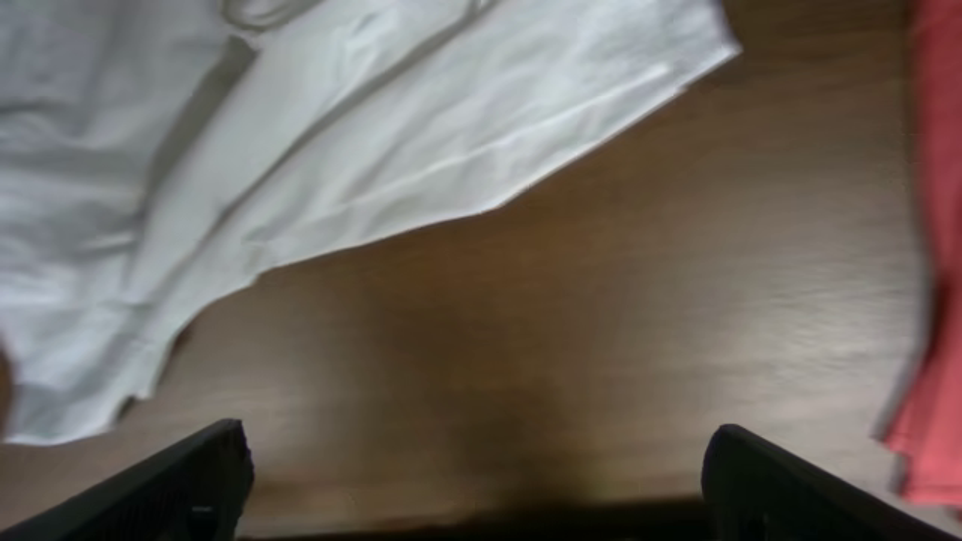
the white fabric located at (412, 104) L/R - left
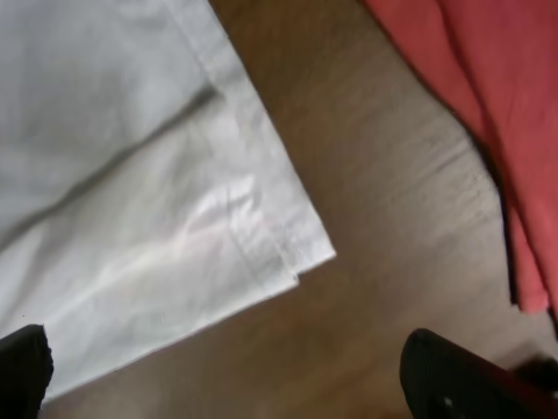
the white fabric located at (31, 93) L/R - left
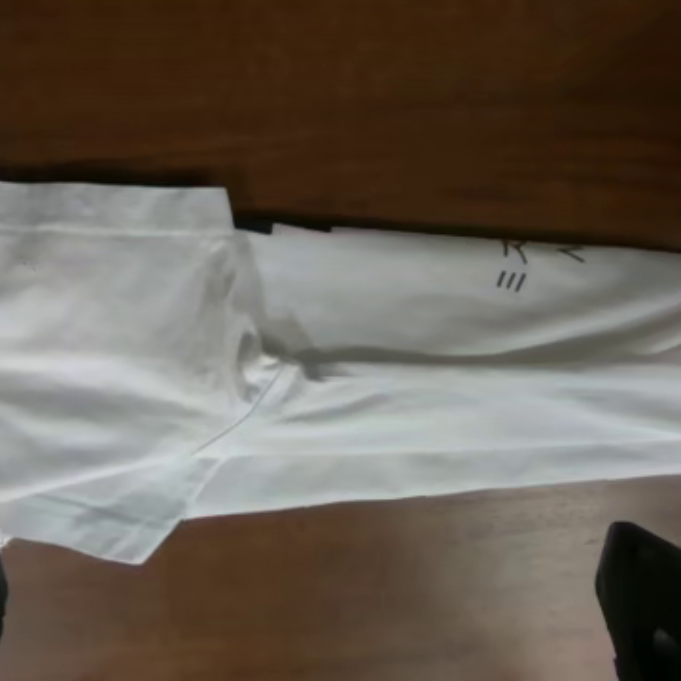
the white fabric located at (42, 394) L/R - left
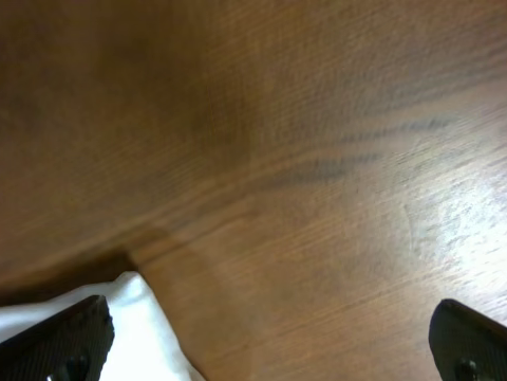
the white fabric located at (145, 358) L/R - left
